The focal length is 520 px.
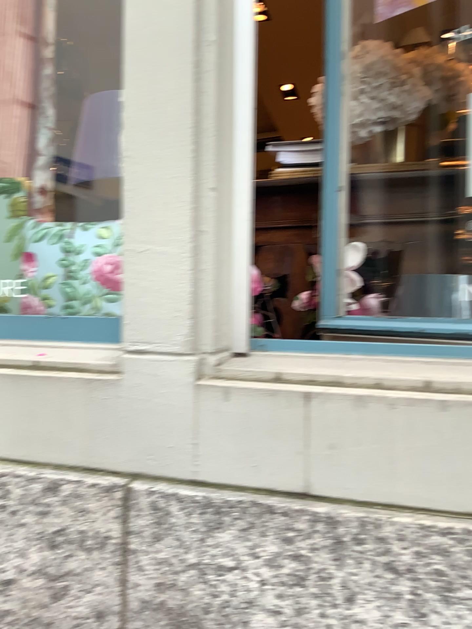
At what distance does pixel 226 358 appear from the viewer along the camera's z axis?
0.80m

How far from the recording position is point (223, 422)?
0.72 m

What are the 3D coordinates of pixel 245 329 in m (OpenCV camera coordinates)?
(0.02, 0.03, 0.82)

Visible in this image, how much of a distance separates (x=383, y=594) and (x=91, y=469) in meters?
0.43

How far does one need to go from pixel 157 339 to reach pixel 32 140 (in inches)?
33.3

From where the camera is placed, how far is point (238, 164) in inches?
31.7

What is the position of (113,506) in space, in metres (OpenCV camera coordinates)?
(-0.17, 0.28, 0.74)

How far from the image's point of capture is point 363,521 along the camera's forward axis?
647 millimetres

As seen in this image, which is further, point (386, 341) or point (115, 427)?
point (386, 341)

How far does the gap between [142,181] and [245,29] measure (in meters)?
0.29

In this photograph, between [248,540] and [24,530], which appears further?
[24,530]

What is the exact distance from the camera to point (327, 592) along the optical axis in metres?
0.66

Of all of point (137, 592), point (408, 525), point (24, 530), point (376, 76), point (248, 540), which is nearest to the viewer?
point (408, 525)

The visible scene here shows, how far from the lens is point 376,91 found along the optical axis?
136 cm

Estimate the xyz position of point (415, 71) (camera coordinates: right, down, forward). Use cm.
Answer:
(48, -63, 139)

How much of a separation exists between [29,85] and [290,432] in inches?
46.2

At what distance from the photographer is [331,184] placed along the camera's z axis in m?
1.31

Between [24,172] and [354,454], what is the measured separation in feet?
3.58

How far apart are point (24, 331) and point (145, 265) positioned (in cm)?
36

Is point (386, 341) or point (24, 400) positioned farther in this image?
point (386, 341)

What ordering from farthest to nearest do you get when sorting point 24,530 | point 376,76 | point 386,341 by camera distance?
point 376,76 → point 386,341 → point 24,530

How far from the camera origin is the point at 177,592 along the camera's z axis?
2.33 ft

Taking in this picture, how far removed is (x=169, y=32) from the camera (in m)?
0.74
